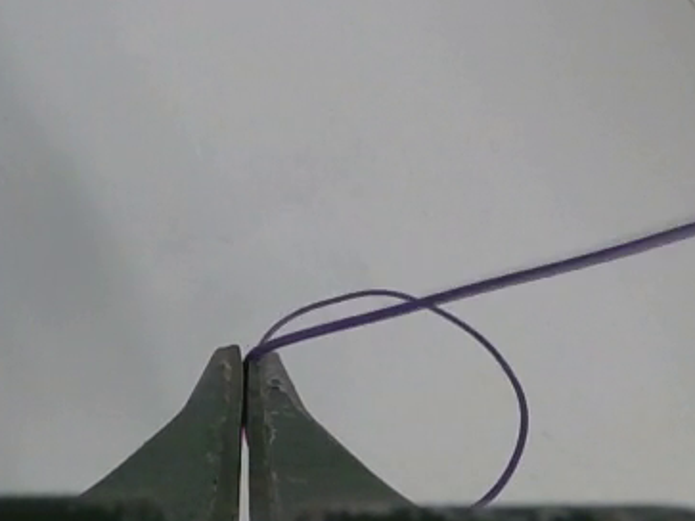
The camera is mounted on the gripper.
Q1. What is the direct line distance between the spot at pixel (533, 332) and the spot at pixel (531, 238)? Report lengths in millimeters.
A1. 32 millimeters

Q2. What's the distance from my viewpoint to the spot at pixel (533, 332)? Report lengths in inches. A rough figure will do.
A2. 10 inches

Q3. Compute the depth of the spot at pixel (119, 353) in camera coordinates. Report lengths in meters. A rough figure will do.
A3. 0.28 meters

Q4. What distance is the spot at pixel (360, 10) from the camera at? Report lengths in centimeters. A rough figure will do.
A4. 26 centimeters

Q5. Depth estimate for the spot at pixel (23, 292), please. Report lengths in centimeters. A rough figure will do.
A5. 28 centimeters

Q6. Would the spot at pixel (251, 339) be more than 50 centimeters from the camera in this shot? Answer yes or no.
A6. no

